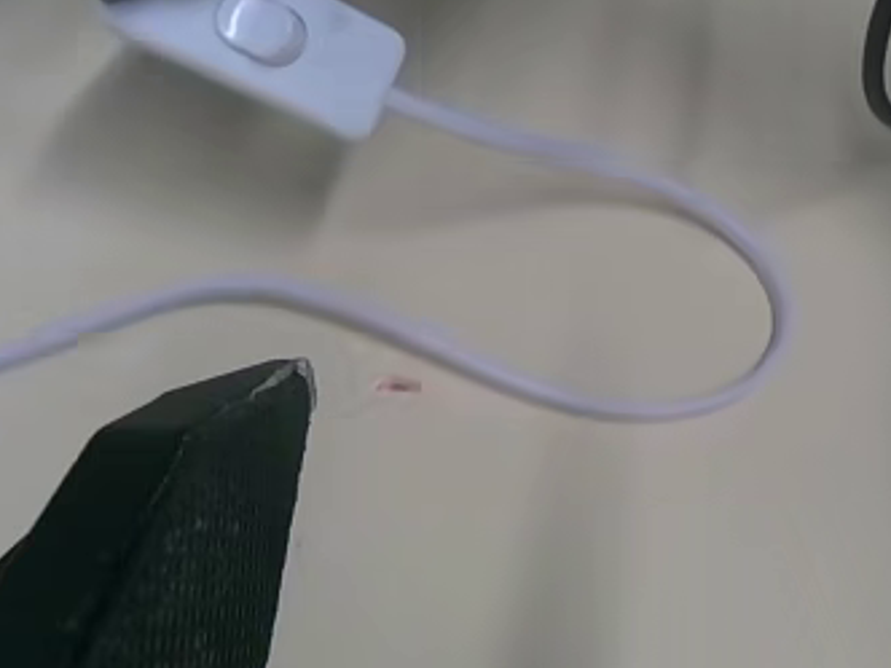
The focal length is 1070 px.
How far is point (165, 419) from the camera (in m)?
0.079
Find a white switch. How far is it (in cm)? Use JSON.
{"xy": [258, 46], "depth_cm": 21.1}
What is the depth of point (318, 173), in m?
0.256
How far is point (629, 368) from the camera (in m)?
0.250
